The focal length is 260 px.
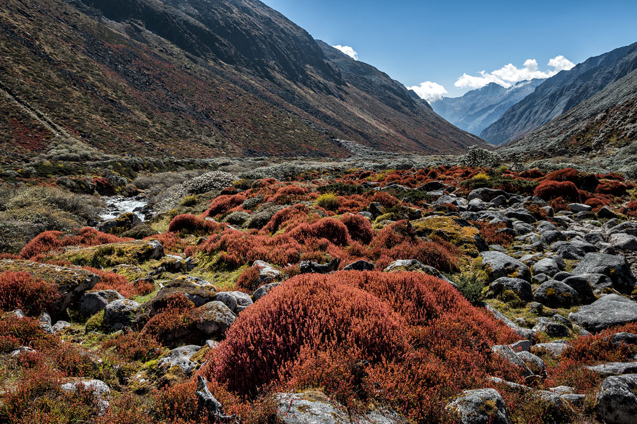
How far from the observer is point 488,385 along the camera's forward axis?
3.57 meters

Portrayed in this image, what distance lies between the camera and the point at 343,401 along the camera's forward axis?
308 centimetres

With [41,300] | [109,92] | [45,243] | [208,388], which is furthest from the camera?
[109,92]

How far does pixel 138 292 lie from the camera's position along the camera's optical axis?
23.5 feet

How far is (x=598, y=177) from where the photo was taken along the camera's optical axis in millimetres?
19078

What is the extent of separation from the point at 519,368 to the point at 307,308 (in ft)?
11.1

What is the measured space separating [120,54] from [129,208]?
253 ft

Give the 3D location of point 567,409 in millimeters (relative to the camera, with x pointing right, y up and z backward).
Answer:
(3019, -2399, -3176)

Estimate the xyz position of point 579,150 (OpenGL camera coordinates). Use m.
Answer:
(39.46, 9.34, -39.56)

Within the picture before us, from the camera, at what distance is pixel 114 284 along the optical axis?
283 inches

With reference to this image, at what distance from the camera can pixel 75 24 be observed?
228 ft

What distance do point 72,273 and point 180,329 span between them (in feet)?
11.2

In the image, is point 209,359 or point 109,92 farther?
point 109,92

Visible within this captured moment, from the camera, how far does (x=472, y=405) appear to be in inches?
122

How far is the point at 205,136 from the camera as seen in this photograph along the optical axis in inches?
2630

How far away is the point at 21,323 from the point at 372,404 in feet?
19.2

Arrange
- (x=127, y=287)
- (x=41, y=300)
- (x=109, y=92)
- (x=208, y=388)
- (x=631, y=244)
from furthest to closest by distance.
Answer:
(x=109, y=92) → (x=631, y=244) → (x=127, y=287) → (x=41, y=300) → (x=208, y=388)

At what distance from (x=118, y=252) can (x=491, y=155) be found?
38.6 metres

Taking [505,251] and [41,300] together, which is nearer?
[41,300]

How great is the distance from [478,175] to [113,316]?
21681 millimetres

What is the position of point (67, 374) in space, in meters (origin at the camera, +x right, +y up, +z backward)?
(-3.71, -2.40, -3.87)

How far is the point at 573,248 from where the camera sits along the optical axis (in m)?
8.67

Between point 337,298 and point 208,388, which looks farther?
point 337,298
